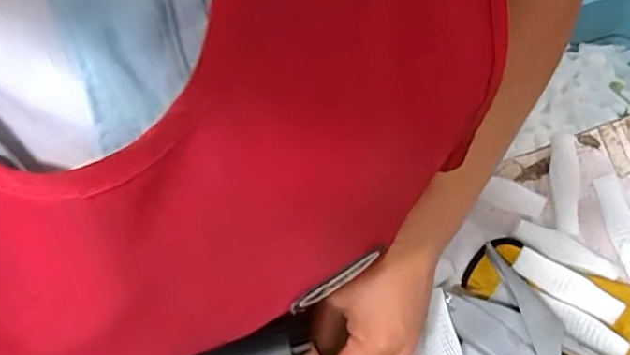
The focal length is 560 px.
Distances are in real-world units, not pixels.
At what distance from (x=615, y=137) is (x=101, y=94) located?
1.501 ft

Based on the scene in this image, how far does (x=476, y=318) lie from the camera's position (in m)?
0.40

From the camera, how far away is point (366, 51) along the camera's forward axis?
0.574ft

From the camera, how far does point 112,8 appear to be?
153 mm

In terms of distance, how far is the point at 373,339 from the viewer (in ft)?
1.06

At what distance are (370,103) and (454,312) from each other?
0.27 metres

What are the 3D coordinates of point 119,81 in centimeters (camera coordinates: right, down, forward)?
(-4.6, -2.3, 15.0)

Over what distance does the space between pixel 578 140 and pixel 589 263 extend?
119 millimetres

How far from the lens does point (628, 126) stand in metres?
0.48

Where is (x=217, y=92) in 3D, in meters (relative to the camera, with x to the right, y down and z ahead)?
(-0.023, -0.021, 0.151)

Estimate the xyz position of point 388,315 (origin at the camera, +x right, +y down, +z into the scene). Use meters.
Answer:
(0.045, 0.082, 0.327)

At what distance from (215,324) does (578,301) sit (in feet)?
1.01

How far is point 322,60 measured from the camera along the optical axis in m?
0.17

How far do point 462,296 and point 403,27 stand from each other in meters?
0.29

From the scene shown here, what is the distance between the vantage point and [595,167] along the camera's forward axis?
1.526 feet

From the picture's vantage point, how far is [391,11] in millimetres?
174

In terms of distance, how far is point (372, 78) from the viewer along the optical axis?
180 mm
